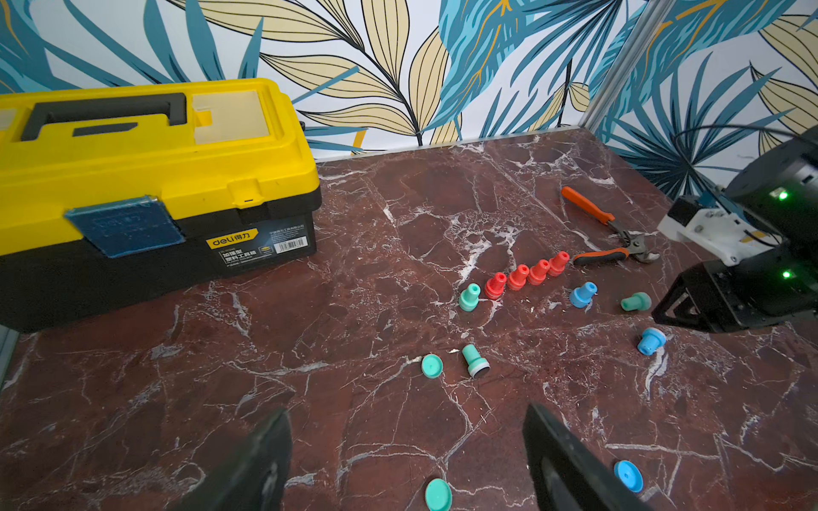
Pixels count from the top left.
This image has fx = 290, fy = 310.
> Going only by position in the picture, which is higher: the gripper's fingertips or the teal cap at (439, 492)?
the gripper's fingertips
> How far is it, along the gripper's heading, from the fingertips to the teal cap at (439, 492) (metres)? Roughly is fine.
0.09
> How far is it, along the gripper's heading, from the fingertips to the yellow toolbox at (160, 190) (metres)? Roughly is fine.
0.20
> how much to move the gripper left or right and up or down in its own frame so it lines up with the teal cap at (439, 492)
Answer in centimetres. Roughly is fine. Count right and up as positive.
3, -24
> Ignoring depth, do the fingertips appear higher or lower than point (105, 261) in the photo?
lower
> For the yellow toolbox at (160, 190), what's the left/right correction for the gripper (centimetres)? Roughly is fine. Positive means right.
-23
